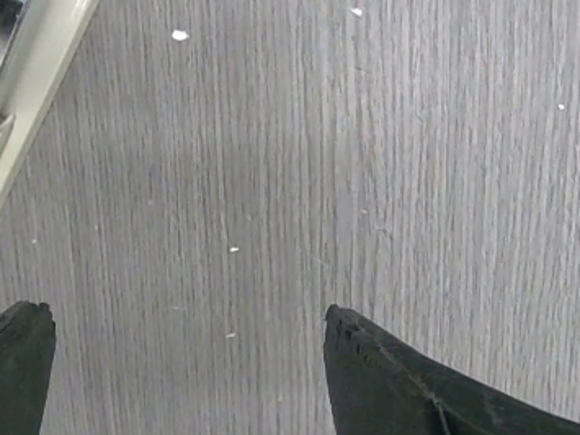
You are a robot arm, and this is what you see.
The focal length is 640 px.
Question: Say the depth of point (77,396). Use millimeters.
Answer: 253

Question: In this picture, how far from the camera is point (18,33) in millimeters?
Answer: 202

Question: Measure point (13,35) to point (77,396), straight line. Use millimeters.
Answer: 144

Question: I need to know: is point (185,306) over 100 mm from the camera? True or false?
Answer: True.

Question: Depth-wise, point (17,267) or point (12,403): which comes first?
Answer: point (12,403)

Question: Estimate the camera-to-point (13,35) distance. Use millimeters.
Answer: 200

